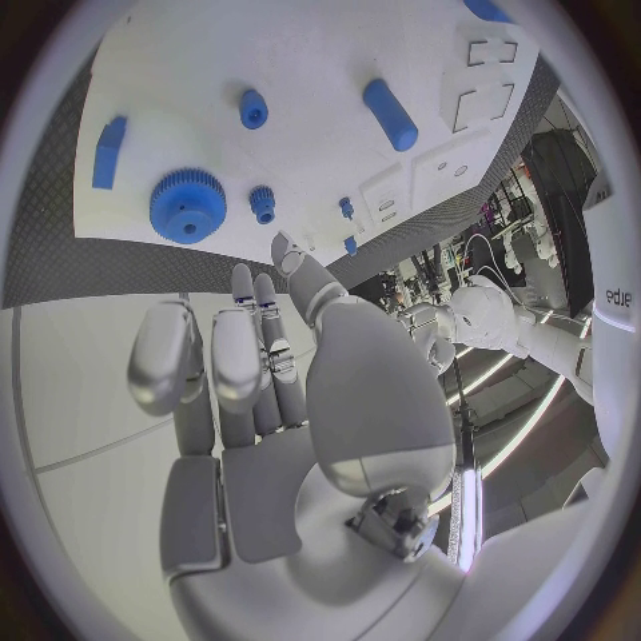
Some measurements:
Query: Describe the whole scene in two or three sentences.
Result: A grey and white robotic hand with several fingers reaches toward a white board holding blue parts, including toothed gears and rounded cylinders. The board rests on a dark textured surface, and the view is a round fisheye image. On the right, white robot arm parts, bright strips of light and assorted equipment are visible in the background.
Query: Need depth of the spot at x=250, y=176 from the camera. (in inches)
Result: 4.8 in
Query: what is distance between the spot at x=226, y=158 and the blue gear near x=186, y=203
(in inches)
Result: 1.5 in
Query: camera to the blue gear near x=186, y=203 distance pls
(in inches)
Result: 3.8 in
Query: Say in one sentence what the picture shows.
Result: A fisheye view shows a grey robotic hand in front of a white board with blue gears and other blue parts on it.
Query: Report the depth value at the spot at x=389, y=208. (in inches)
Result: 9.2 in
